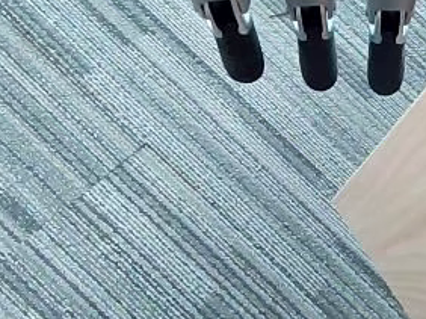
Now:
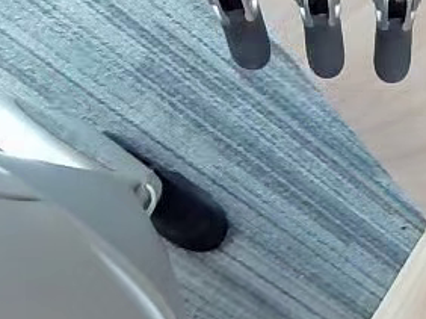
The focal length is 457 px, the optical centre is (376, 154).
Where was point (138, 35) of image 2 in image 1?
[209, 265]
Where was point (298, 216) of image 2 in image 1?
out of view
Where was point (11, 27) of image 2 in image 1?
[58, 256]
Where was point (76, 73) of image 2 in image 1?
[124, 316]
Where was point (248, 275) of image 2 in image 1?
out of view
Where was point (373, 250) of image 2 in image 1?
out of view
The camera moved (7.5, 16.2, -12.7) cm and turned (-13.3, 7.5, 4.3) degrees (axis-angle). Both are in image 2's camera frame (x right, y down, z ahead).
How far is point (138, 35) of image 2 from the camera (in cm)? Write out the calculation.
Match in image 1: (209, 265)
Lens distortion: small
Without the rotation = (209, 265) rotated by (13.3, -7.5, -4.3) degrees = (149, 175)
Disparity in y = 175 - 35 = 140 px
Pixels from centre = 175 - 154 = 21 px
Depth = (focal length * move down - pixels from centre * move ahead) / disparity = (457 * 16.2 - 21 * (-12.7)) / 140 = (7403.4 - (-266.7)) / 140 = 7670.1 / 140 = 54.8 cm
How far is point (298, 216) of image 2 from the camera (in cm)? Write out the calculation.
Match in image 1: out of view, so can't triangulate
Estimated depth: about 61.2 cm
